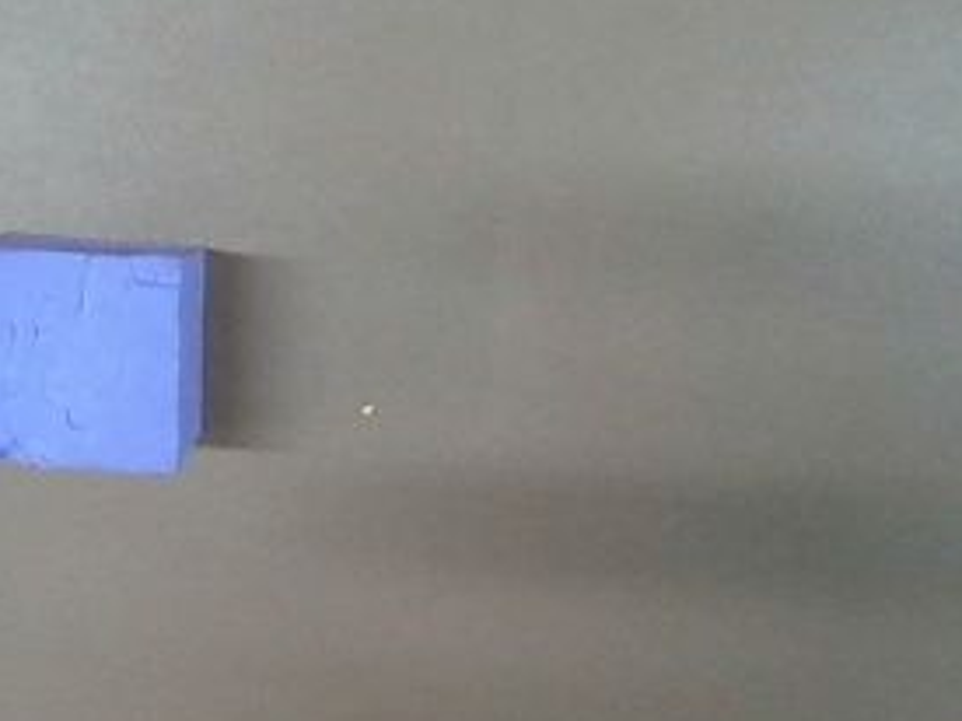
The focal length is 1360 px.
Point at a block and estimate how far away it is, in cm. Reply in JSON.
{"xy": [82, 330], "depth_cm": 36.2}
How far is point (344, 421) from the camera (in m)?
0.424
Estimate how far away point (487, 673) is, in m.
0.437
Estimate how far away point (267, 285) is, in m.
0.417
